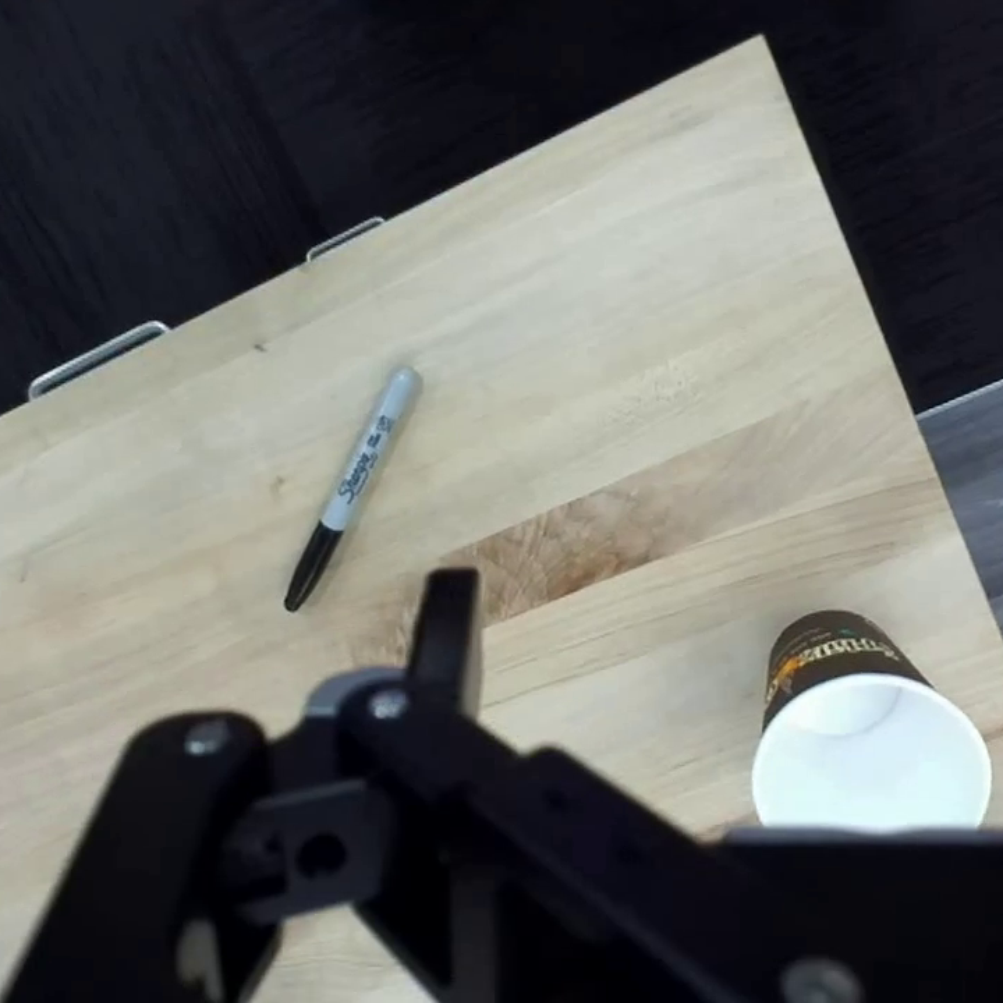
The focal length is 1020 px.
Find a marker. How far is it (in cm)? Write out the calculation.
Position in the image: (403, 385)
Edge pixels: (288, 610), (411, 369)
Size in the image = sqrt((411 - 288)^2 + (610 - 369)^2) = 271 px
Actual size ≈ 13.4 cm
Distance from the camera = focal length * actual size / size in the image = 1020 * 13.4 / 271 = 50.4 cm
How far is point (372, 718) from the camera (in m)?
0.112
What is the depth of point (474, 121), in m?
1.269
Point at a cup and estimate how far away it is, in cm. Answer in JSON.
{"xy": [874, 754], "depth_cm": 46.3}
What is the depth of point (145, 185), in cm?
134.0
